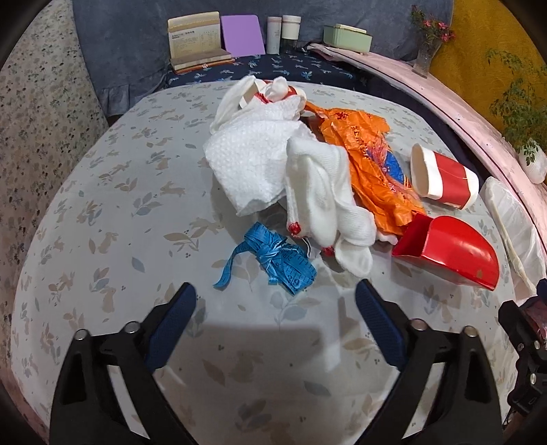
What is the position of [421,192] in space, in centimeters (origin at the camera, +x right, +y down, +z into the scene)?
(15.6, -3.2, 18.2)

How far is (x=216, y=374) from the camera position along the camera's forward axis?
104 mm

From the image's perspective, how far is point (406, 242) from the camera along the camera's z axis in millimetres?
142

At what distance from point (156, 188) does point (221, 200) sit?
0.245 ft

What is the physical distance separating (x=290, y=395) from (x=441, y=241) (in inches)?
5.55

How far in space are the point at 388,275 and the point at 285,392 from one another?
11.6cm

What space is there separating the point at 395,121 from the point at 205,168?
0.336 m

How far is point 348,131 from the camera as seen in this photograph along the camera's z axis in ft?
0.573

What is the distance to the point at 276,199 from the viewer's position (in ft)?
0.403

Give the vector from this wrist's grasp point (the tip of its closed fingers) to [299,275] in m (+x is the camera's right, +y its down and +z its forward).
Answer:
(0.017, 0.000, 0.004)

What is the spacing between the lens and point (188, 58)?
52.9cm

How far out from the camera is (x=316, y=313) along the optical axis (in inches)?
5.20

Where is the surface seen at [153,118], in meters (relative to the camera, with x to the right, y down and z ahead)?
(-0.209, -0.179, 0.288)

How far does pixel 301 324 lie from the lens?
0.127m

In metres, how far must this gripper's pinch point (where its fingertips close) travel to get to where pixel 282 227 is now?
0.051

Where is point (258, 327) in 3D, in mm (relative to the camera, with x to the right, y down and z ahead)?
(-10, 68, 126)

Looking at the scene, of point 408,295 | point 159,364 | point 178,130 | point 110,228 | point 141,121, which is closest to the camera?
point 159,364

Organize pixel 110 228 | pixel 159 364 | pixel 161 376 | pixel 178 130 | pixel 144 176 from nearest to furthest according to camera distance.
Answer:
pixel 159 364
pixel 161 376
pixel 110 228
pixel 144 176
pixel 178 130

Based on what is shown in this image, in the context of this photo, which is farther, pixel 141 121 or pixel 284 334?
pixel 141 121

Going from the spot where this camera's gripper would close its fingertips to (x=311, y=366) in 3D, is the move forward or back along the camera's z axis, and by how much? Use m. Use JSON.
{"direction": "back", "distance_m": 0.020}

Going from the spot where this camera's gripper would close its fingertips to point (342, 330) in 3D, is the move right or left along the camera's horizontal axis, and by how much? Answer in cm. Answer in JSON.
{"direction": "right", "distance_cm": 4.6}

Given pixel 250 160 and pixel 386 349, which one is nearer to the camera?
pixel 386 349

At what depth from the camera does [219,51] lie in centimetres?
58.0

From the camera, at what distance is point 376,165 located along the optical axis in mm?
176

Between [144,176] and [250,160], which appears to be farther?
[144,176]

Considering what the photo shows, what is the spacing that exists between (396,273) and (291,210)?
0.111 meters

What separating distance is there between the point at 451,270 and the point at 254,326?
0.463 feet
